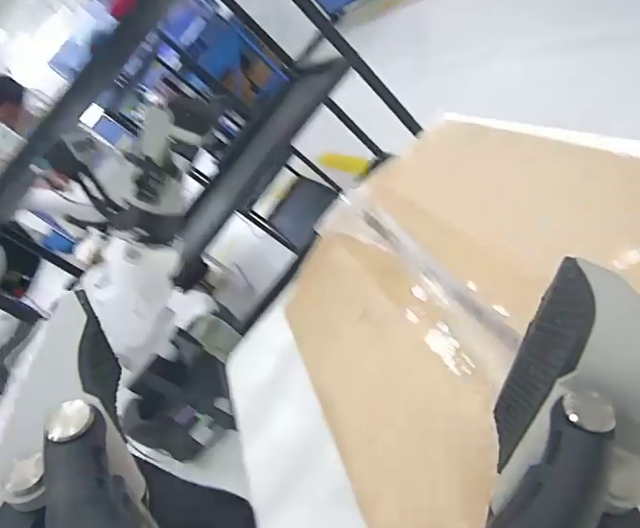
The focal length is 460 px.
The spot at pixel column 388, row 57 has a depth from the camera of 311.4cm.
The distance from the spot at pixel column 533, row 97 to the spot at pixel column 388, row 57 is 170.1cm.
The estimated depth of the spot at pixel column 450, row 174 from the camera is 34.8cm.
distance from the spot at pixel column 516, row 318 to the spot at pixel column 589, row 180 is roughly 9.6cm
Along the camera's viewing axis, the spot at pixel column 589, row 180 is 25.1cm out.
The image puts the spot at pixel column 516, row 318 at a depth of 22.4cm.
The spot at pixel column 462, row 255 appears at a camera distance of 28.1cm.
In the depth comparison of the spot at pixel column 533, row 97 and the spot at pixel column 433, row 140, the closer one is the spot at pixel column 433, row 140.
